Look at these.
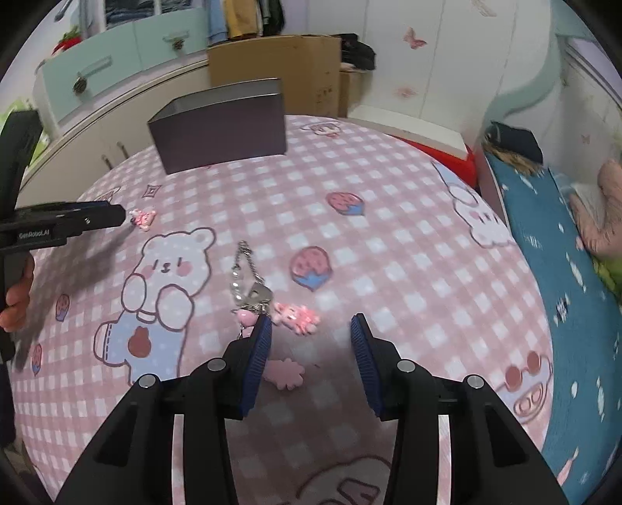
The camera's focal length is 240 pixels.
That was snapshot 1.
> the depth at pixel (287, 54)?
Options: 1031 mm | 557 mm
557 mm
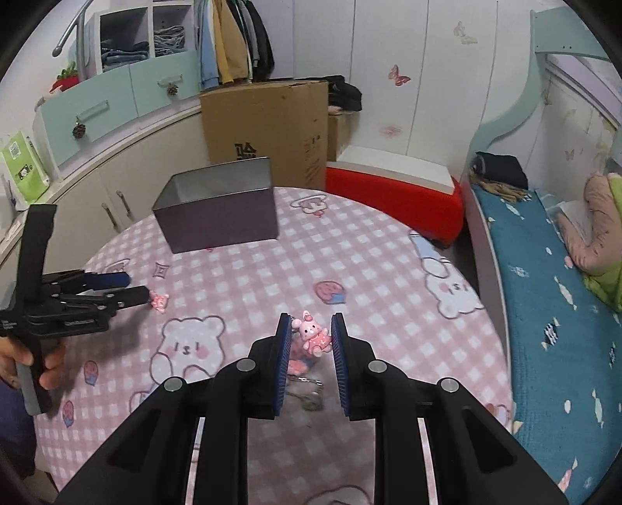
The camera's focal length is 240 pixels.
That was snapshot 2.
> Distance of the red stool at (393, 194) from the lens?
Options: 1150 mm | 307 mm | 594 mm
1150 mm
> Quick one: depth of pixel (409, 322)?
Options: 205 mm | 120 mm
205 mm
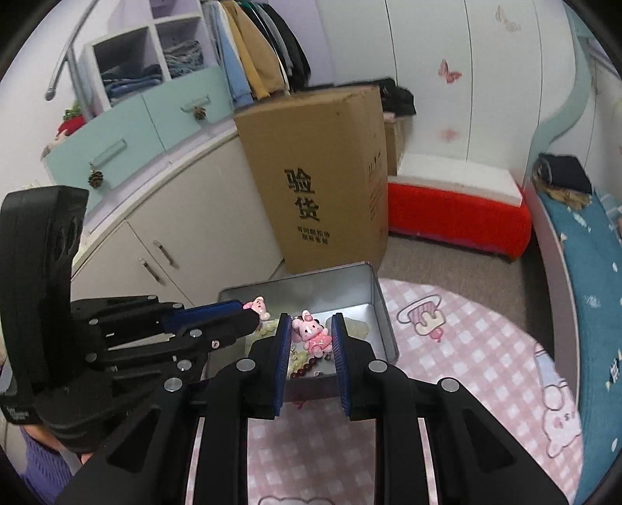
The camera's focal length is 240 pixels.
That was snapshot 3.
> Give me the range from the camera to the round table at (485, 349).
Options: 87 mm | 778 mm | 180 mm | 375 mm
180 mm
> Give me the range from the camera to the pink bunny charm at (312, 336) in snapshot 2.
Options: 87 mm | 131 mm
131 mm
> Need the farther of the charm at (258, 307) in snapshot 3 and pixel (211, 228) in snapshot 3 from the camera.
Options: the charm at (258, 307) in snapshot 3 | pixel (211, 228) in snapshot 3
pixel (211, 228) in snapshot 3
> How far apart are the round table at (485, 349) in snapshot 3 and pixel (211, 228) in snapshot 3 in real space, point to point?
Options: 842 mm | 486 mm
842 mm
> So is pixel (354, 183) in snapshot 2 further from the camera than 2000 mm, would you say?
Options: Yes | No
No
